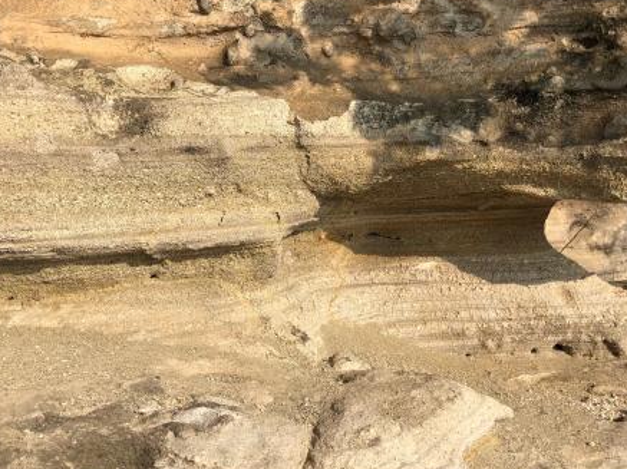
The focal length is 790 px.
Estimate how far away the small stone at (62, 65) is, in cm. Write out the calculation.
Opposite edges: (51, 65), (78, 64)
True size ≈ 9.6 cm
Apparent size = √((78 - 51)² + (65 - 64)²) = 27 px
Depth = focal length × true size / apparent size = 790 × 9.6 / 27 = 280.9 cm
